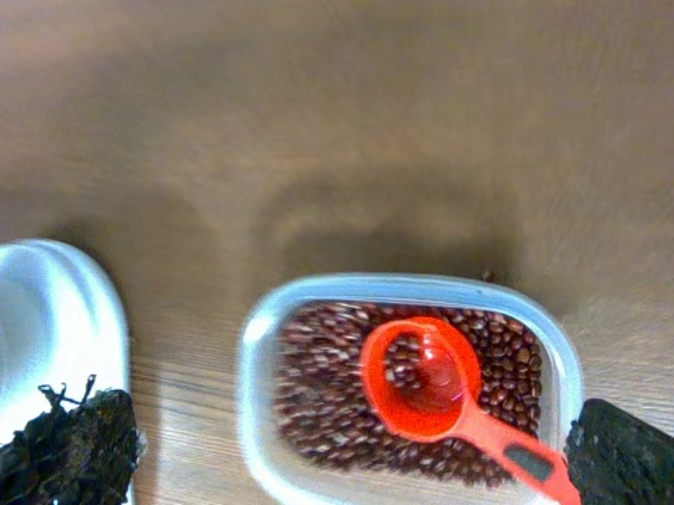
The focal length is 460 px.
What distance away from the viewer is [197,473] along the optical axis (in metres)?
0.339

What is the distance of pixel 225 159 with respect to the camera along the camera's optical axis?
0.330 meters

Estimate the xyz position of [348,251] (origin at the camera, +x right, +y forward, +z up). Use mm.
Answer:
(8, 296, 0)

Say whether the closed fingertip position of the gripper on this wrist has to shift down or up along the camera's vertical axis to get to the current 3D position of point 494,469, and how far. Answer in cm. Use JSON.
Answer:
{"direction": "down", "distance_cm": 7.1}

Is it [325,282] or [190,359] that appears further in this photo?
[190,359]

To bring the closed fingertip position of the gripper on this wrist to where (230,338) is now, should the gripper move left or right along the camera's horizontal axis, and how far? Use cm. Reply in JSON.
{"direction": "left", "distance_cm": 7.9}

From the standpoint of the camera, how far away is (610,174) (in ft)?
0.796

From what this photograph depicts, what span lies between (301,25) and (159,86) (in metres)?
0.121

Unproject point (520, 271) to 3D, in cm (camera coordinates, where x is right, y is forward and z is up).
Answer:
(10.7, 25.9, -1.1)

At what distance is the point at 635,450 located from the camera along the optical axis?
0.072 meters

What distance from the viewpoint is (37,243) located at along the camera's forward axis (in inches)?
13.94

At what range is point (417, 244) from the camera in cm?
28.0

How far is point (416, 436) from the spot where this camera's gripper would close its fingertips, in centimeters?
13.8

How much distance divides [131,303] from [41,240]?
10.6 cm

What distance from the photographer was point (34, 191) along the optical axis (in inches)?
15.62

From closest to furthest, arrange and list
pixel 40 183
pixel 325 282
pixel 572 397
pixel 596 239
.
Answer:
1. pixel 572 397
2. pixel 325 282
3. pixel 596 239
4. pixel 40 183

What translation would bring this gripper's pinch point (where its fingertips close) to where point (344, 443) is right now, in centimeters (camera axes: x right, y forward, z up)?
(0.0, 14.7, -6.7)

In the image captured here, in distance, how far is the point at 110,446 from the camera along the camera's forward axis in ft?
0.285

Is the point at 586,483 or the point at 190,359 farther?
the point at 190,359

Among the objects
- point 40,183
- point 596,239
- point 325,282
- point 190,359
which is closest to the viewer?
point 325,282

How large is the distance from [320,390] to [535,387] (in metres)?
0.109

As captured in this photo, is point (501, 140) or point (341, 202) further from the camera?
point (341, 202)

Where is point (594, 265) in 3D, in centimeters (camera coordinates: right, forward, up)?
(14.3, 24.5, -0.7)

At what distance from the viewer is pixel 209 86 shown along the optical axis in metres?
0.335

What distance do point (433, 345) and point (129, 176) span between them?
269 mm

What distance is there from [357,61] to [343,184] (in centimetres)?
8.1

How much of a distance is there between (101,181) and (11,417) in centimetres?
17.9
